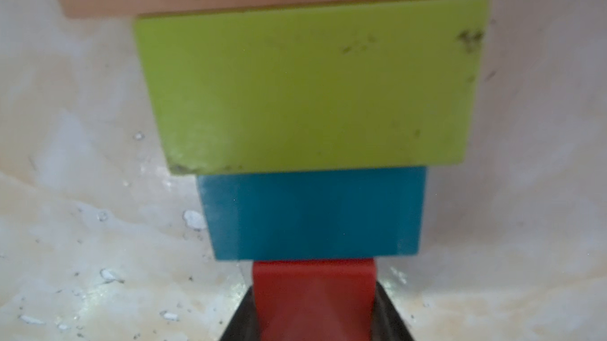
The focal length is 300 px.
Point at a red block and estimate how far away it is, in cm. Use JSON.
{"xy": [314, 311], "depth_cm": 7.7}
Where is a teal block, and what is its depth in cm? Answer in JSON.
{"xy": [312, 214], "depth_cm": 6.7}
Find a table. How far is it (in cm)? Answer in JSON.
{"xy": [10, 196], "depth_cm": 8.4}
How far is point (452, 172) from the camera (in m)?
0.079
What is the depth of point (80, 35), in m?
0.067
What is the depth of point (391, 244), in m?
0.070
